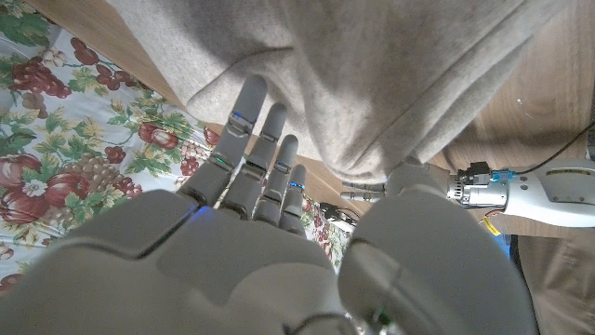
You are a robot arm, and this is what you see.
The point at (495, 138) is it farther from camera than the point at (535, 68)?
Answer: yep
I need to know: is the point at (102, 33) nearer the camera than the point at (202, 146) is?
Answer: yep
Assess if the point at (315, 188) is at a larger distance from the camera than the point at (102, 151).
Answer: yep
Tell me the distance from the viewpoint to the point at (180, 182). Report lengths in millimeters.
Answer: 600
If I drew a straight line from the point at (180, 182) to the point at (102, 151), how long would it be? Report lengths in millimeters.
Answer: 184
